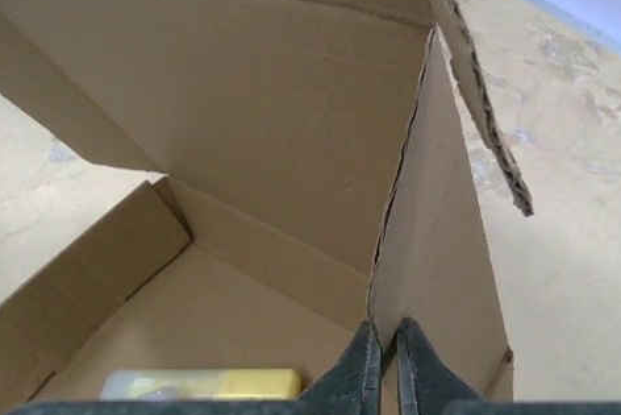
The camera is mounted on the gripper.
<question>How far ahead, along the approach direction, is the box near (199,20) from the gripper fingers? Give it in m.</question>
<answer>Ignoring sideways offset, the box near (199,20) is ahead of the fingertips along the tool axis by 0.079 m.</answer>
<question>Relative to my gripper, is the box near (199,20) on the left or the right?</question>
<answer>To reach the box near (199,20), the hand has to go left.</answer>
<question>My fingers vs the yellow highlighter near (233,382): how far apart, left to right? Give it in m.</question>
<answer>The TCP must translate sideways to align with the yellow highlighter near (233,382), by 0.090 m to the left.</answer>
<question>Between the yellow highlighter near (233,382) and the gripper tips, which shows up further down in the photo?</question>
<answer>In the photo, the yellow highlighter near (233,382) appears further down.</answer>
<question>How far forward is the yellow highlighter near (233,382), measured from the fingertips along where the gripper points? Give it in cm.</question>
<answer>The forward distance from the fingertips along the tool axis to the yellow highlighter near (233,382) is 6.7 cm.</answer>
